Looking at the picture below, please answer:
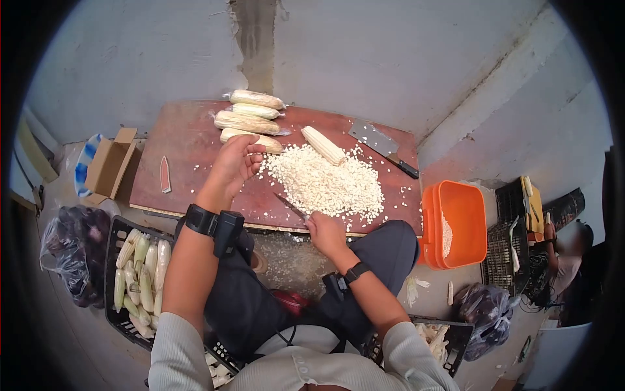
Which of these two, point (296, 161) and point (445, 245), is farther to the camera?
point (445, 245)

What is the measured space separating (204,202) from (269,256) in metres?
0.54

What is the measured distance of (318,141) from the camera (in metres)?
0.55

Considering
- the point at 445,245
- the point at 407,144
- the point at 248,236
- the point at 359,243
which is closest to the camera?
the point at 248,236

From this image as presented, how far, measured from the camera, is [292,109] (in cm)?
61.4

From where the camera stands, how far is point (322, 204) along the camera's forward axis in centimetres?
54.7

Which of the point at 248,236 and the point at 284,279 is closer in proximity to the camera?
the point at 248,236

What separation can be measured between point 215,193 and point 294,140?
1.220ft

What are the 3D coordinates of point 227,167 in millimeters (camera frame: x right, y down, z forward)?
(-124, -43, 270)

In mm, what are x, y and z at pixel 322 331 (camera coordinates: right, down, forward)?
(22, 304, 377)

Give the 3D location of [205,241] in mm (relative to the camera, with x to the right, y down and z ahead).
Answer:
(-149, 63, 245)

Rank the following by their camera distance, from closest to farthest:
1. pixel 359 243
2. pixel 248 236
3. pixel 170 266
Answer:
pixel 170 266 < pixel 248 236 < pixel 359 243

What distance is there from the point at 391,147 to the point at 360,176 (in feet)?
0.60

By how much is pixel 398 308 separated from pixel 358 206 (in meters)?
0.31

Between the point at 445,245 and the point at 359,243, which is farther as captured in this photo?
the point at 445,245

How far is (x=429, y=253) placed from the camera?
1.862ft

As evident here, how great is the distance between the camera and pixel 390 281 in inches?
16.95

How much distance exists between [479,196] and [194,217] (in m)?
0.97

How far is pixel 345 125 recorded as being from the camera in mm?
635

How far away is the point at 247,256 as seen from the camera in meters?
0.42

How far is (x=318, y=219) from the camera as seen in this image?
18.58 inches

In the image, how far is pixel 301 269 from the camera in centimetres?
75.4

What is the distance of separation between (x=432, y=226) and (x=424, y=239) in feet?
0.18
